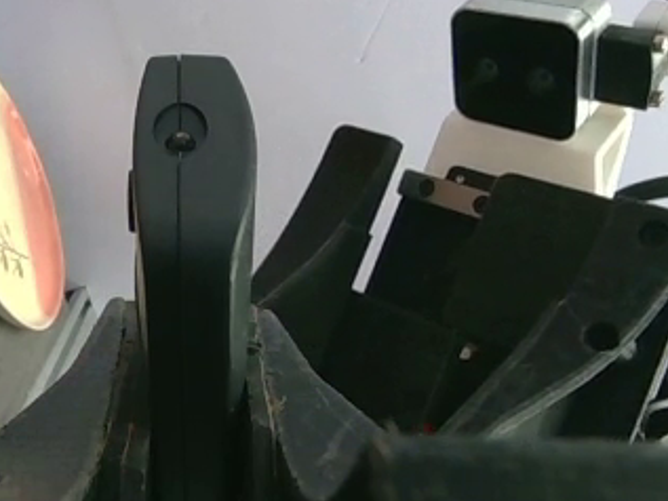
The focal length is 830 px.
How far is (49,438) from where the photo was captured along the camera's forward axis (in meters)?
0.081

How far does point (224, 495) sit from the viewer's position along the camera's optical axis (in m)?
0.106

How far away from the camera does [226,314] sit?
3.51 inches

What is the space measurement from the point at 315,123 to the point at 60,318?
0.277 meters

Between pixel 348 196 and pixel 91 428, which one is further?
pixel 348 196

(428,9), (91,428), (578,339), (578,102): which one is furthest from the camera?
(428,9)

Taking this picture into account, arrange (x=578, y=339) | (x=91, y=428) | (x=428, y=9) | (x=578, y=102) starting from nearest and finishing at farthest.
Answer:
1. (x=91, y=428)
2. (x=578, y=339)
3. (x=578, y=102)
4. (x=428, y=9)

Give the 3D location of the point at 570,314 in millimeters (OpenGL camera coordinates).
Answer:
(57, -16, -214)

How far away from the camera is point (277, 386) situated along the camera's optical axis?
0.334 ft

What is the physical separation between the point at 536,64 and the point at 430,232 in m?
0.061

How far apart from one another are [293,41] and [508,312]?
50.3cm

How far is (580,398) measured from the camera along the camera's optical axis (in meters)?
0.226

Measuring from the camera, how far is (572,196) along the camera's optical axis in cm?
24.7

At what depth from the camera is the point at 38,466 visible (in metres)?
0.073

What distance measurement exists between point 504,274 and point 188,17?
0.508m

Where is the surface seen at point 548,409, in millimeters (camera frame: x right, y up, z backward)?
(52, -39, -213)

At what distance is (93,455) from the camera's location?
77 mm

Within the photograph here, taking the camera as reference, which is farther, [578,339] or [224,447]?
[578,339]

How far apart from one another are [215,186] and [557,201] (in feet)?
0.585

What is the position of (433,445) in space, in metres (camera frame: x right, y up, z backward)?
(0.004, -0.009, -0.038)

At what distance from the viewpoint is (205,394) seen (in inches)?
3.74

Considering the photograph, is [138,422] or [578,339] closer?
[138,422]

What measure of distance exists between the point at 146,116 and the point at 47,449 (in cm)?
3.7
